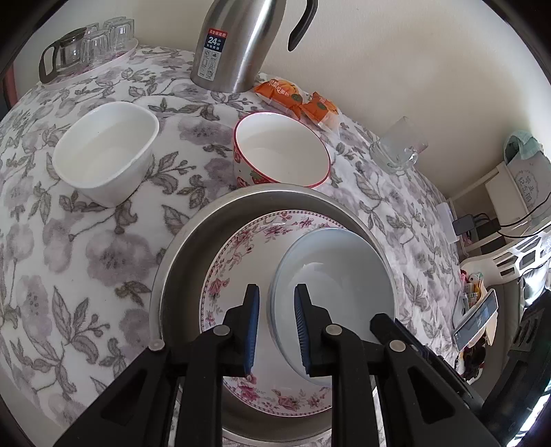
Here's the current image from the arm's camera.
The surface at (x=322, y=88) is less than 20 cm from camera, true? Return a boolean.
False
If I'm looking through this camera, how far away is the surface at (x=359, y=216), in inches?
~12.1 in.
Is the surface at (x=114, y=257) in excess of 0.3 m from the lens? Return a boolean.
False
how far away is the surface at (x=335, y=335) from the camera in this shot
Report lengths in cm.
~7.4 cm.
